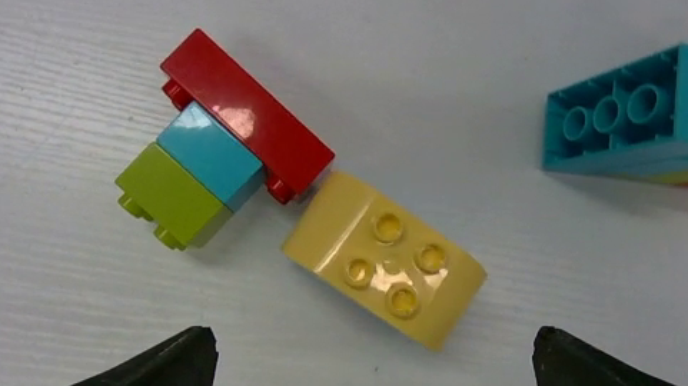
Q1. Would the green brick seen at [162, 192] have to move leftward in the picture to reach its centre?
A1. no

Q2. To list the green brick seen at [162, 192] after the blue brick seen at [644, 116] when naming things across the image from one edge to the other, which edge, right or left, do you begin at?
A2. right

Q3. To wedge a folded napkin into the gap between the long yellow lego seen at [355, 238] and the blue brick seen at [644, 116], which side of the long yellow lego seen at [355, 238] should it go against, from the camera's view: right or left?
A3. right

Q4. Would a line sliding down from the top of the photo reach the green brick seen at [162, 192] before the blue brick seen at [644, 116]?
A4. no

